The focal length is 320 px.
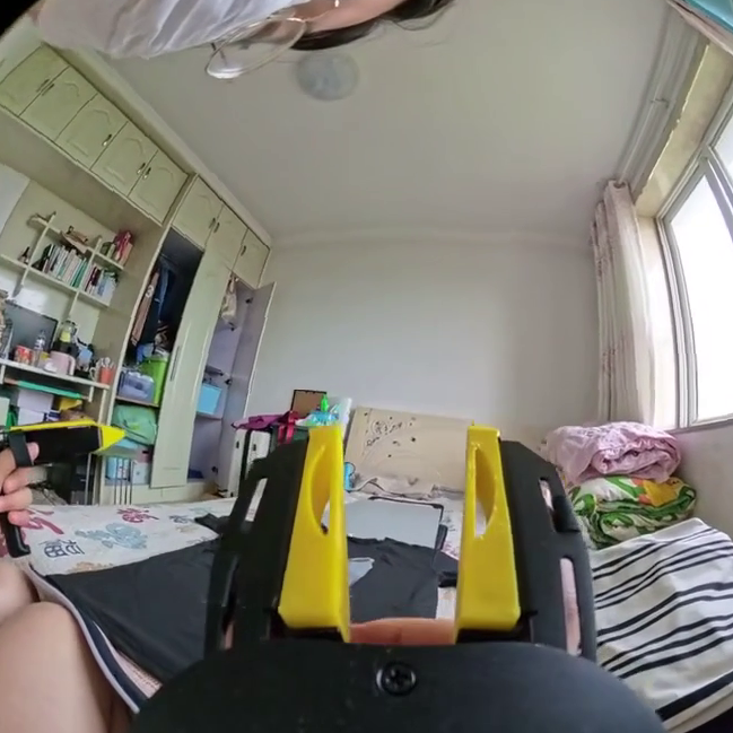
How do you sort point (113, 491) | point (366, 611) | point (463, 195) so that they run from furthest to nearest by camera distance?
point (463, 195) > point (113, 491) > point (366, 611)

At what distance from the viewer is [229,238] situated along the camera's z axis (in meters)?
3.962

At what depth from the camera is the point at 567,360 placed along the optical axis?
300.2 centimetres

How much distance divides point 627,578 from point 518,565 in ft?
1.810

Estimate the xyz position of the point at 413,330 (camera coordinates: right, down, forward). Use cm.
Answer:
(53.3, -42.2, 365.2)

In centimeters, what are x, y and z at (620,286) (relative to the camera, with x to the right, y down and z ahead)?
(218.3, -82.9, 225.9)

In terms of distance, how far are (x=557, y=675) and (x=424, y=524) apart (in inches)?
65.84

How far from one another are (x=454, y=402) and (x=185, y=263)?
360.0 cm

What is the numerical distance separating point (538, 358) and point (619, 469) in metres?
1.912

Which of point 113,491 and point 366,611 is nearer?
point 366,611

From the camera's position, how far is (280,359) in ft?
13.289

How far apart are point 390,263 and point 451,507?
9.970ft

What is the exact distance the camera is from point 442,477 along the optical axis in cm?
303.0

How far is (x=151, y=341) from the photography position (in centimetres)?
311.6

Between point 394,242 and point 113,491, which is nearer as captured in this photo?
point 113,491

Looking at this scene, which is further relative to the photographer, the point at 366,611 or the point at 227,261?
the point at 227,261

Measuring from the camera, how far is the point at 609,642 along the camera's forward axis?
0.224 metres

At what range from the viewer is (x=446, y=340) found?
349.8 centimetres

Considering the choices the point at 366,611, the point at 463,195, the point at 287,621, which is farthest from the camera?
the point at 463,195

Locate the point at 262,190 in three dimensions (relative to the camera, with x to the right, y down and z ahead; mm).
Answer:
(-1320, -2255, 3727)

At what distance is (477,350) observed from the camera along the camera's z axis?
3.358 metres

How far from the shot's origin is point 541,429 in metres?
2.892

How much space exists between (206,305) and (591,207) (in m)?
4.589
